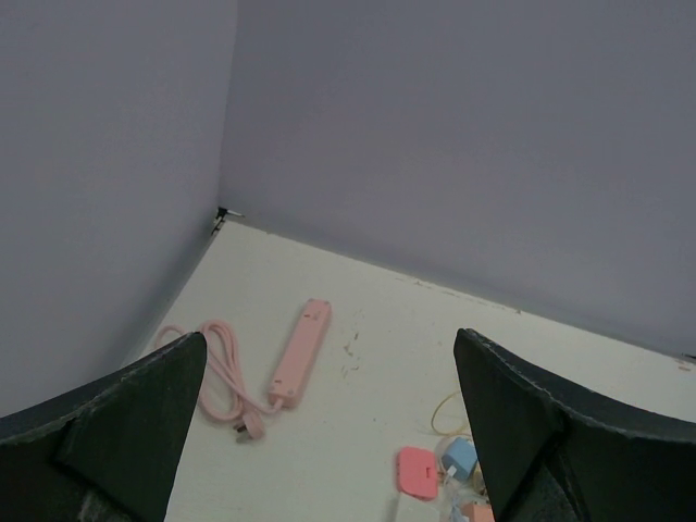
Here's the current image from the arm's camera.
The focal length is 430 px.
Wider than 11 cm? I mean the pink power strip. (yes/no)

No

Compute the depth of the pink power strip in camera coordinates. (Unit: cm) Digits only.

65.3

